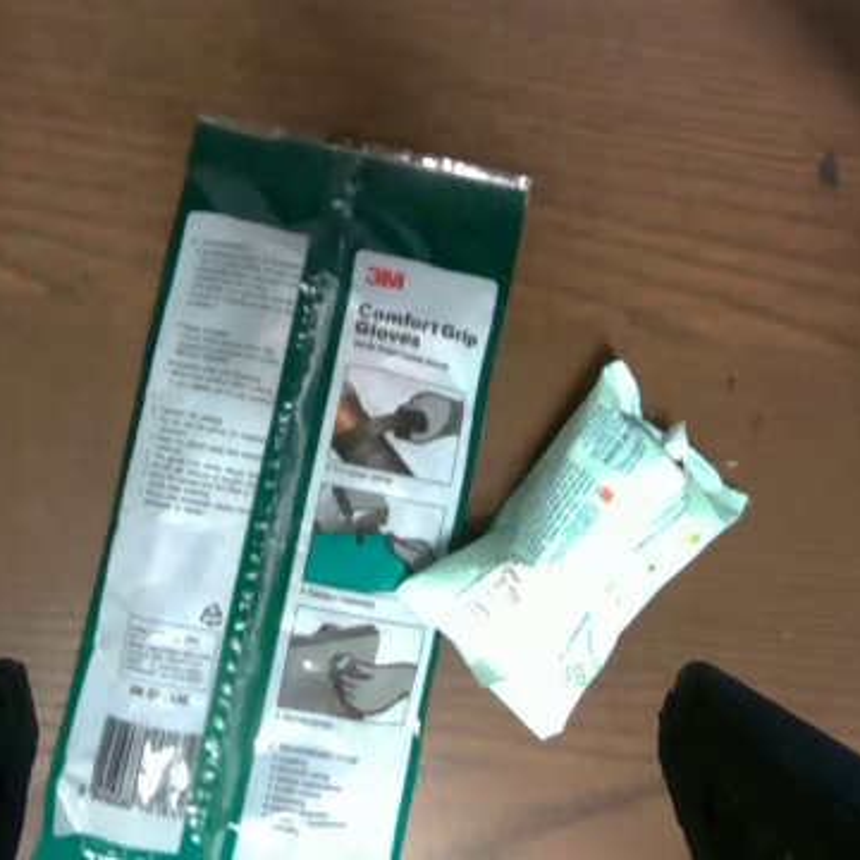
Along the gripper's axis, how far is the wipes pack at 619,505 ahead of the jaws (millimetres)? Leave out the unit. 175
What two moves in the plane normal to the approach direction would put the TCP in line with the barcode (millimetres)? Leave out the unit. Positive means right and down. [-72, 158]
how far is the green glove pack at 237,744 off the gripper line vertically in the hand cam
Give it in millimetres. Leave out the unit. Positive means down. 154
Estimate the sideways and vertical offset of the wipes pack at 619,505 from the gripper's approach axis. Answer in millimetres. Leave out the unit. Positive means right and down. [102, 78]
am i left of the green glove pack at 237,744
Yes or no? no
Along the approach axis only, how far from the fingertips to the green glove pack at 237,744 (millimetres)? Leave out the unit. 132
